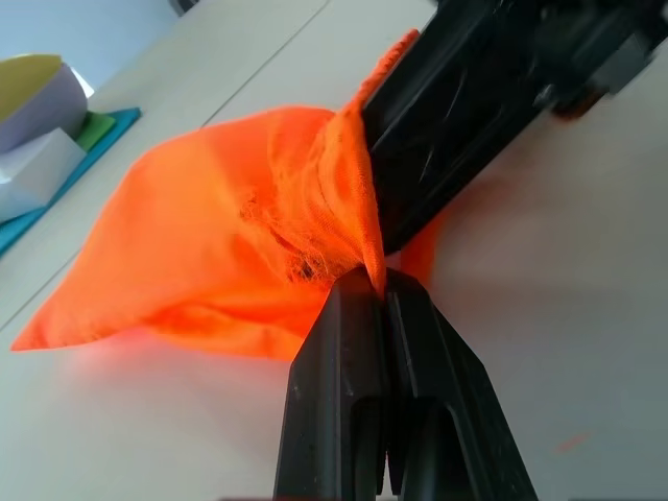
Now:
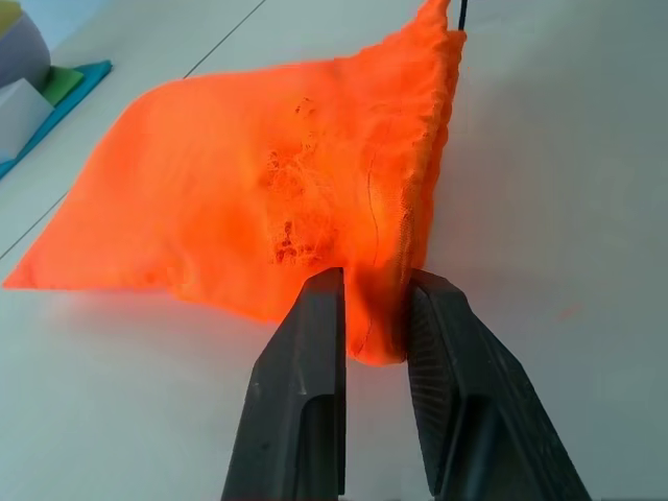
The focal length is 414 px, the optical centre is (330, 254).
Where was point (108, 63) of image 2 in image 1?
[137, 109]
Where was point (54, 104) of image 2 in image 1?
[87, 150]
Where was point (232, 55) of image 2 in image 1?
[252, 104]
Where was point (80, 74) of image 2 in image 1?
[113, 120]
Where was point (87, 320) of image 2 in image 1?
[87, 396]
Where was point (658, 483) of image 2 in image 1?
out of view
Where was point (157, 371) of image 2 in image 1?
[146, 470]
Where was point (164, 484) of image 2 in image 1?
out of view
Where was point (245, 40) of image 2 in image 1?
[267, 87]
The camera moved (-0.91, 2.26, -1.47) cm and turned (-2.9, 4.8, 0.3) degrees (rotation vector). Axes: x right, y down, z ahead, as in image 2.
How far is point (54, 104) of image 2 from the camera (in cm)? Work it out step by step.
In image 1: (87, 150)
Lens distortion: small
With the camera's turn undone = (87, 150) rotated by (2.9, -4.8, -0.3) degrees = (33, 122)
Shift in x = 33 - 54 = -21 px
Pixels from centre = 33 - 330 = -297 px
Depth = (focal length * move right - pixels from centre * move ahead) / shift = (414 * (-0.91) - (-297) * (-1.47)) / (-21) = (-376.74 - 436.59) / (-21) = -813.33 / (-21) = 38.7 cm
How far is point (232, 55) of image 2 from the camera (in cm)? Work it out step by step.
In image 1: (252, 104)
Lens distortion: small
With the camera's turn undone = (252, 104) rotated by (2.9, -4.8, -0.3) degrees = (213, 77)
Shift in y = 77 - 55 = 22 px
Pixels from centre = 77 - 254 = -177 px
Depth = (focal length * move down - pixels from centre * move ahead) / shift = (414 * 2.26 - (-177) * (-1.47)) / 22 = (935.64 - 260.19) / 22 = 675.45 / 22 = 30.7 cm
